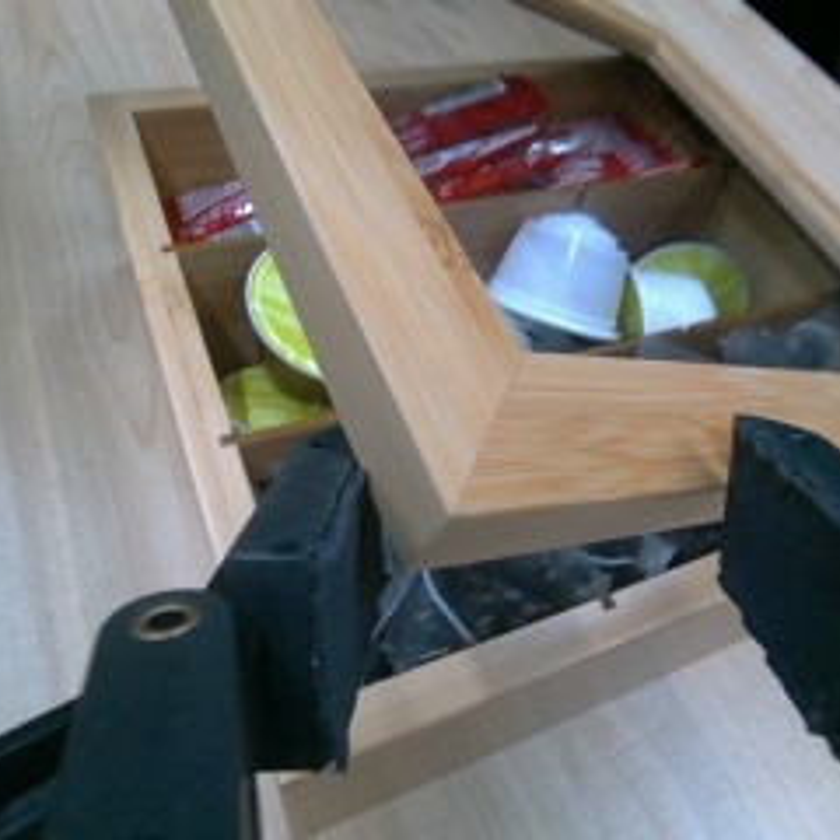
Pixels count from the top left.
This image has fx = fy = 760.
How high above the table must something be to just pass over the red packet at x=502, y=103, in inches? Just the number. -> 3.0
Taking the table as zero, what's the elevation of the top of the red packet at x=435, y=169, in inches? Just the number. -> 2.8
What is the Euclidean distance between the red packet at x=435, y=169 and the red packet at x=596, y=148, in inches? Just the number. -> 3.1
